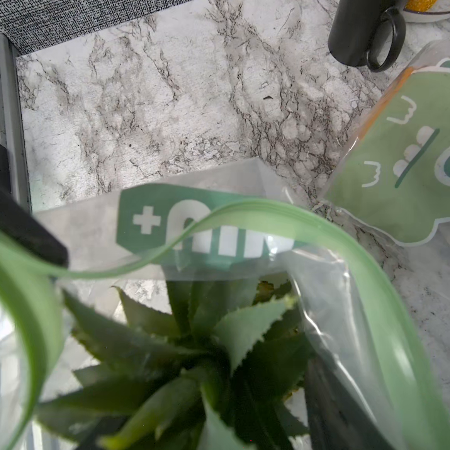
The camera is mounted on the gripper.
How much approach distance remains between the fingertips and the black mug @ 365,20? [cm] 35.3 centimetres
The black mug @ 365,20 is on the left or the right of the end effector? right
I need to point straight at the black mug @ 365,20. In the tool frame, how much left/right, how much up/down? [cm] right by 16.8 centimetres, up by 16.0 centimetres
